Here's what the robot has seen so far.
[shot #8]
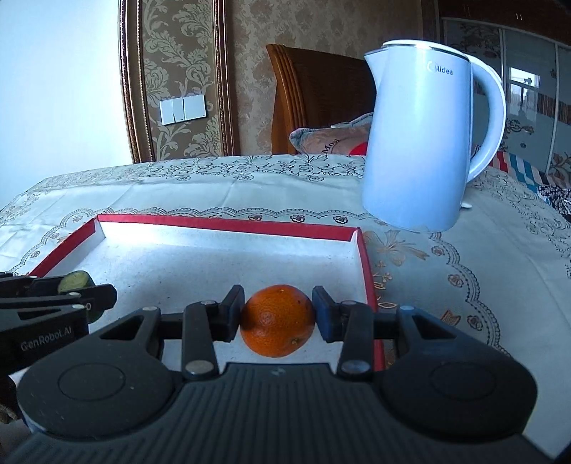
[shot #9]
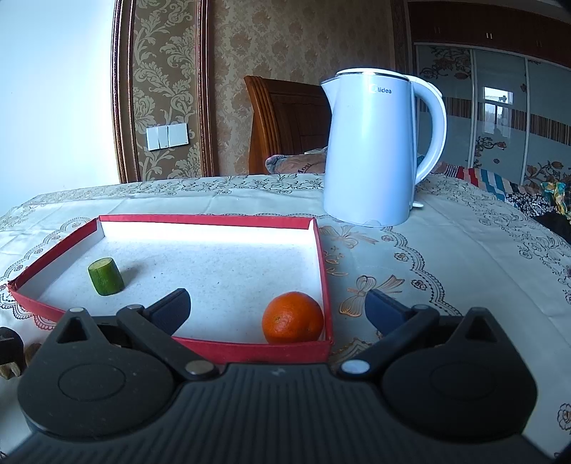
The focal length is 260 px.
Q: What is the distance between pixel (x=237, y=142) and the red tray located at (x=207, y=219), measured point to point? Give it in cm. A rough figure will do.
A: 101
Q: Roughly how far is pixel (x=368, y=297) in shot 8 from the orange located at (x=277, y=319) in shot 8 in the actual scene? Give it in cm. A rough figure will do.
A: 9
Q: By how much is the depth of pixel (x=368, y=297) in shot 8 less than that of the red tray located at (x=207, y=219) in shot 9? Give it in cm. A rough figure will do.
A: 15
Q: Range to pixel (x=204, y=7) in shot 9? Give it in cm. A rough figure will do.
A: 83
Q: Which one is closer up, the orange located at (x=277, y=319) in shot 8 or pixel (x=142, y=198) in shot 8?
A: orange located at (x=277, y=319) in shot 8
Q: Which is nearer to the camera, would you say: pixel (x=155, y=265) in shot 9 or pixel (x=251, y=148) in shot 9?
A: pixel (x=155, y=265) in shot 9
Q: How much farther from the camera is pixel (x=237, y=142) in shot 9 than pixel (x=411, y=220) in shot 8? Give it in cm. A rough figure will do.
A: 95
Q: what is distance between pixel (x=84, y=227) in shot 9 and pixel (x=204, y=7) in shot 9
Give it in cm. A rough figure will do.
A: 109
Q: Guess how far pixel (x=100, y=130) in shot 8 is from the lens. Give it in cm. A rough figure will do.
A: 73
